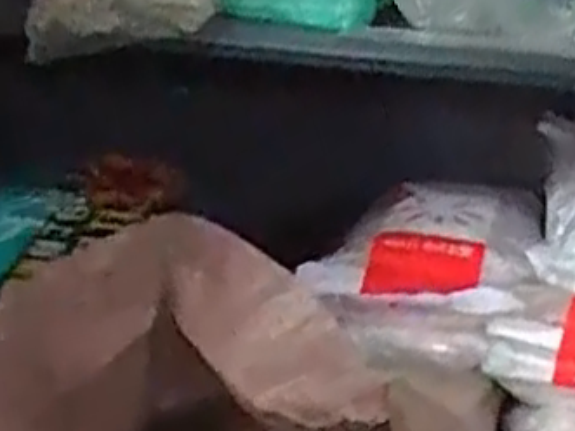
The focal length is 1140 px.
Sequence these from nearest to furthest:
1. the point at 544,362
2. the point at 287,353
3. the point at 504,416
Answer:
the point at 287,353 → the point at 544,362 → the point at 504,416

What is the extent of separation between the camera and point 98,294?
75.3 cm

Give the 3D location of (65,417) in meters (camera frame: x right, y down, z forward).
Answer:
(-0.153, 0.139, 0.791)

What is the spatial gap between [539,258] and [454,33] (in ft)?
0.618

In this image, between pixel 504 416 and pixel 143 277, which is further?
pixel 504 416

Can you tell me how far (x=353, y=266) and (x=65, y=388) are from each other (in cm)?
25.9

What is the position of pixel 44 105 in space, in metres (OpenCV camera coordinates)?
(-0.196, -0.089, 0.925)

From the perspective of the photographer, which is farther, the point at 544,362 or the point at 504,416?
the point at 504,416

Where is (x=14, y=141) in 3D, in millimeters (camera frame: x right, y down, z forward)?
(-234, -63, 983)

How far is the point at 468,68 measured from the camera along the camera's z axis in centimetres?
79.7

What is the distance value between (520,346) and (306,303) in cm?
23.3

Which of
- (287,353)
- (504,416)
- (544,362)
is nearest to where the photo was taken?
(287,353)

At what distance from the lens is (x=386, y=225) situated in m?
0.961

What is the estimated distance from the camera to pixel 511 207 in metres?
1.011

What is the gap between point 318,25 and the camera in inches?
31.85

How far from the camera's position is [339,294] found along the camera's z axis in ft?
2.976

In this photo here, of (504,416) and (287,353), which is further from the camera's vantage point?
(504,416)

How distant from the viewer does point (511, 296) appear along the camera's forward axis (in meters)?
0.871

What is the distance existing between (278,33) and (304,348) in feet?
0.743

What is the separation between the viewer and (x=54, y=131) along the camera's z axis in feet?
3.206

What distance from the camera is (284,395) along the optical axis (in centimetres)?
70.5

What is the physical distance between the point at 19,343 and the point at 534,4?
41.9 centimetres

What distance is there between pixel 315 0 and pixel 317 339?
9.56 inches
